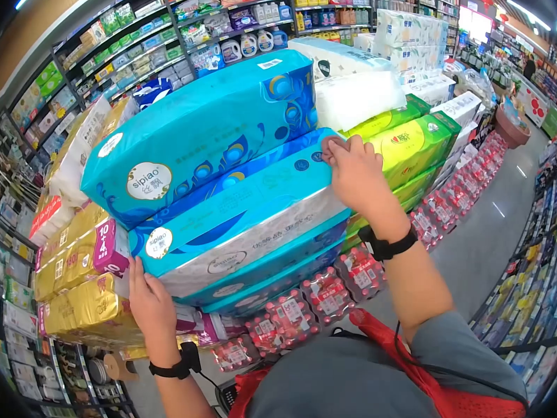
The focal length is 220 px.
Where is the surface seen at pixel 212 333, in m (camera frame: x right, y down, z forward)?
(-0.250, 0.469, 0.683)

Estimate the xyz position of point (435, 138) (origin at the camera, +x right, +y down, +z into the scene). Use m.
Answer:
(0.549, -0.244, 0.578)

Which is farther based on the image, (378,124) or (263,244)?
(378,124)

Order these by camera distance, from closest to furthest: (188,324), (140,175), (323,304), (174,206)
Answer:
(140,175) < (174,206) < (188,324) < (323,304)

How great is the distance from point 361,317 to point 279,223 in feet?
1.361

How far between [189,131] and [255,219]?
7.73 inches

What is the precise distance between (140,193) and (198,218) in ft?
0.434

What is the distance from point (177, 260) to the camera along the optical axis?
365mm

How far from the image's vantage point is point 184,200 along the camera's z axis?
42.6 centimetres

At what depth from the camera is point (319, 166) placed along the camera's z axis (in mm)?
412

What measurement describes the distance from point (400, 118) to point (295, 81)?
1.678 feet

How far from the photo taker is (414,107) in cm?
66.2

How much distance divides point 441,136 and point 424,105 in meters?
0.187

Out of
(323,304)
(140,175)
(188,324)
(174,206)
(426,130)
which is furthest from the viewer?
(323,304)

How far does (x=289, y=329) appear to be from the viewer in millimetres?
805

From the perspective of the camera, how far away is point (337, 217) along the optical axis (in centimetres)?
52.5

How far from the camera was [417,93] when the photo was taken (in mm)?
782

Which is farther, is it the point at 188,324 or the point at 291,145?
the point at 188,324

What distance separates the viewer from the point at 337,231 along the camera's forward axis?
1.902 feet

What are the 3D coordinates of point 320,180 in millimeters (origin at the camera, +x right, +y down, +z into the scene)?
(78, -52, 394)

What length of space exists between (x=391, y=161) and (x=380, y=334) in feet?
1.500

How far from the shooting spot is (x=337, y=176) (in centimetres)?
35.1

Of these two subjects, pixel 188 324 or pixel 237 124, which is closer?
pixel 237 124
